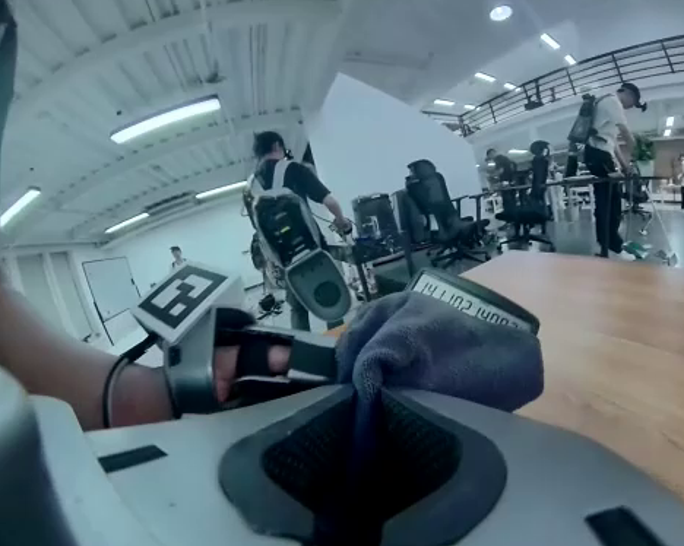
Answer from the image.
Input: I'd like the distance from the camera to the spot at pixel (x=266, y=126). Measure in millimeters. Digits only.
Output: 2889
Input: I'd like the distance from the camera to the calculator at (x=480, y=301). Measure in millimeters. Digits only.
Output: 160
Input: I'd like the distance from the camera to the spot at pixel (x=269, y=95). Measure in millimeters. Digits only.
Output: 2391
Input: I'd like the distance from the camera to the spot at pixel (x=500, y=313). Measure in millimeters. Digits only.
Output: 149
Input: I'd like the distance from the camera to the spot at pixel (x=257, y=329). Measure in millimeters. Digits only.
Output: 129
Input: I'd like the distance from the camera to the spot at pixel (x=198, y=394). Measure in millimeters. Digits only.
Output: 96
